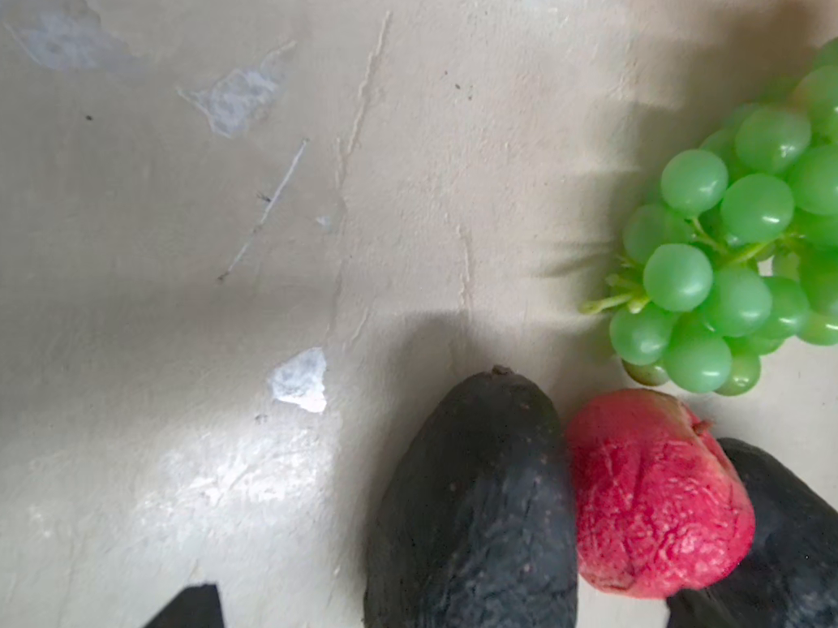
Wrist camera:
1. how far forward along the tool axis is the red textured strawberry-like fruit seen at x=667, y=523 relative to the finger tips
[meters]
0.043 meters
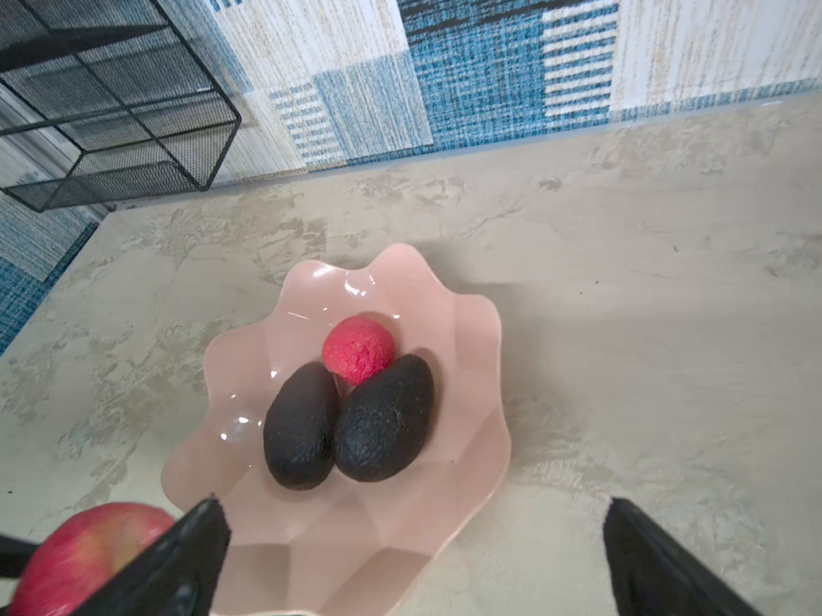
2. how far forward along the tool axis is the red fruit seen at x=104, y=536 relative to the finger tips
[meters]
0.037 meters
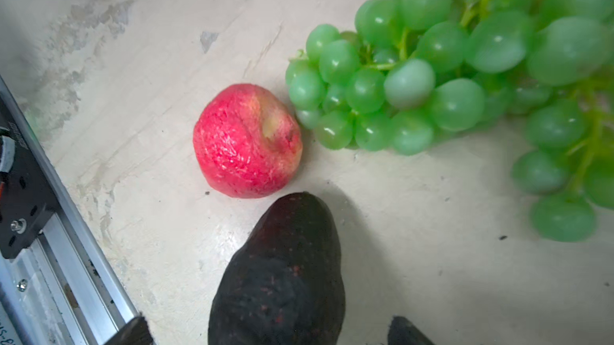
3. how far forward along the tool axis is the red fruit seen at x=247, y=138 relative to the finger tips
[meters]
0.056 meters
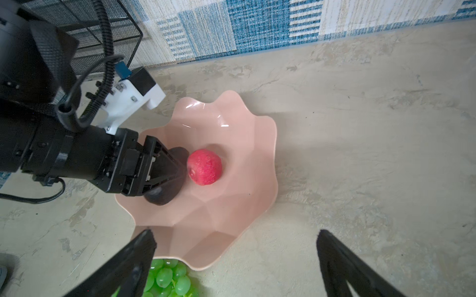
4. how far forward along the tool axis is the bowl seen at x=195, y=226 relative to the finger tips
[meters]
0.107 meters
